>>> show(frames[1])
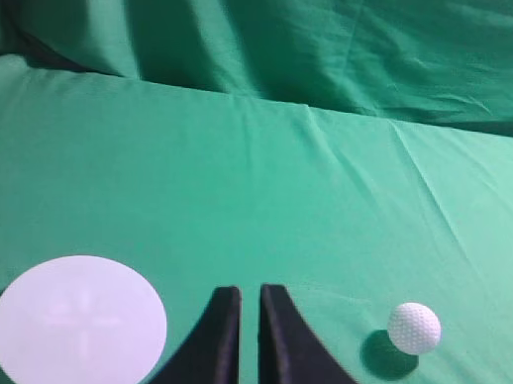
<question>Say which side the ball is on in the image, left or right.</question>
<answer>Right.</answer>
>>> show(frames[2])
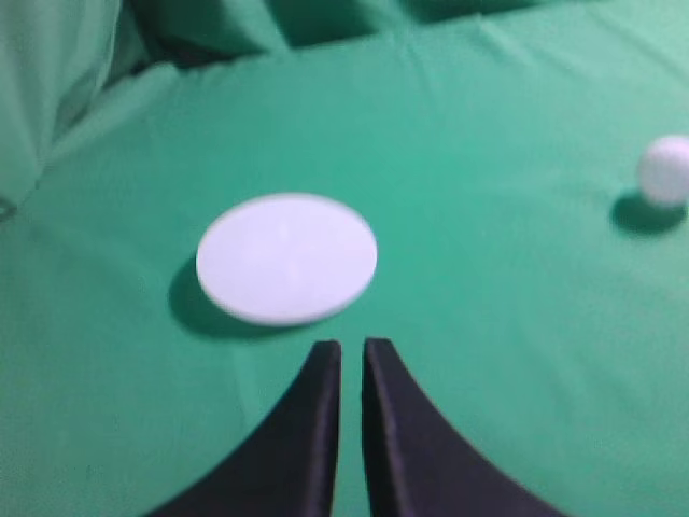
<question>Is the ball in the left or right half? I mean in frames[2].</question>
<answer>Right.</answer>
